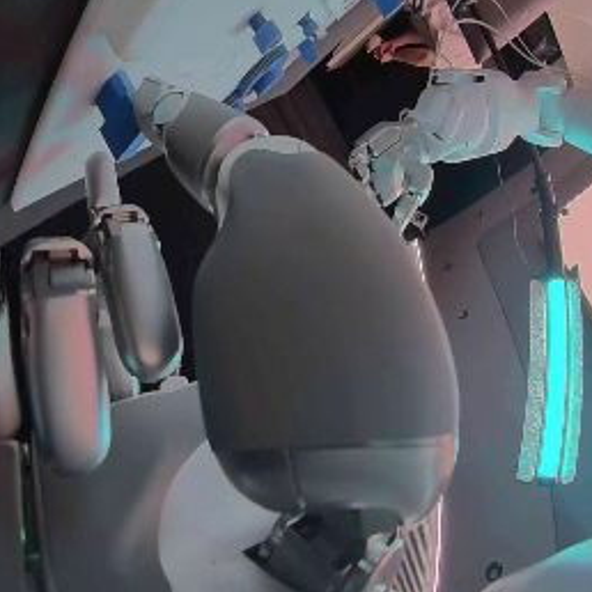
(1) Depth of the spot at pixel [118, 111] from the viewer (cm)?
Solution: 9.9
(2) Compared with the spot at pixel [65, 72], is the spot at pixel [58, 193] closer to the camera?
Solution: Nope
(3) is the spot at pixel [108, 49] more distant from the lens than the spot at pixel [86, 115]
Solution: Nope
(4) What is the direct line distance between the spot at pixel [19, 26] and the spot at pixel [65, 72] (cm)?
Solution: 2.7
(5) What's the as-the-crow-flies distance from the spot at pixel [108, 49] to the spot at pixel [118, 111] (cm)?
Solution: 2.4
